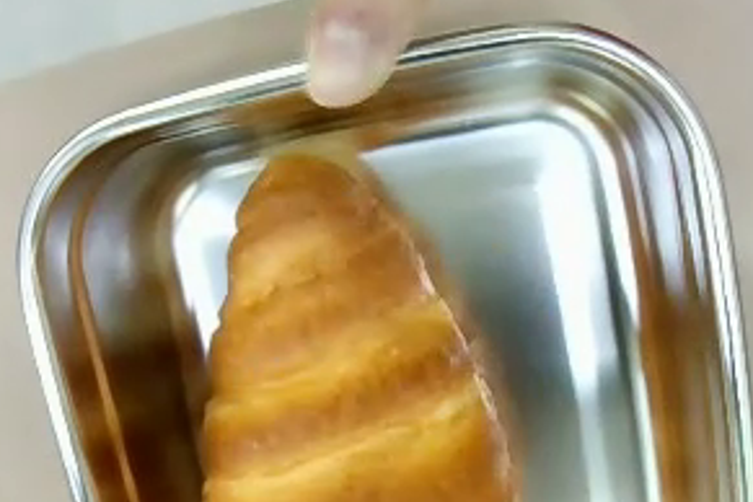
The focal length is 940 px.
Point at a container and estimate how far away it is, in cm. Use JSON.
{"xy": [86, 366], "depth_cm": 18.5}
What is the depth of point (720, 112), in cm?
19.0
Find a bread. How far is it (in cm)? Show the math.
Location: (358, 454)
Edge pixels: (203, 461), (506, 451)
Span in pixels = √((506 - 203)² + (461 - 451)²) = 303 px
Actual span ≈ 6.1 cm
Depth = focal length · actual span / span in pixels = 940 · 6.1 / 303 = 18.9 cm
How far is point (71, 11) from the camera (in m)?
1.130
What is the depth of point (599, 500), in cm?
21.6
